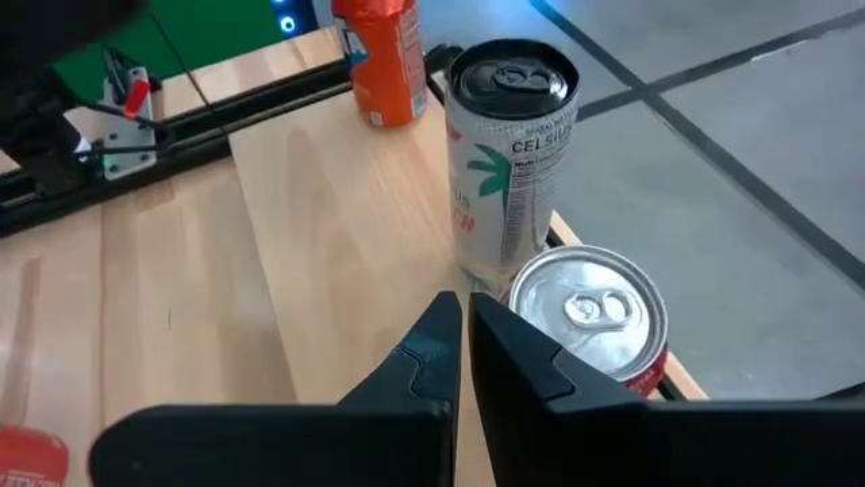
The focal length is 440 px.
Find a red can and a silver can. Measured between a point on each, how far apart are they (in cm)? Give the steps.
Red can: pixel (376, 22), depth ≈ 31.4 cm
Silver can: pixel (584, 295), depth ≈ 15.7 cm
Offset in the image plane ≈ 19.9 cm
Depth offset = 31.4 − 15.7 = 15.7 cm
Total distance = √(offset in the image plane² + depth offset²) = √(19.9² + 15.7²) = 25.3 cm
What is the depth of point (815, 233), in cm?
126.3
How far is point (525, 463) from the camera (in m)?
0.07
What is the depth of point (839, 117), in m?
1.51
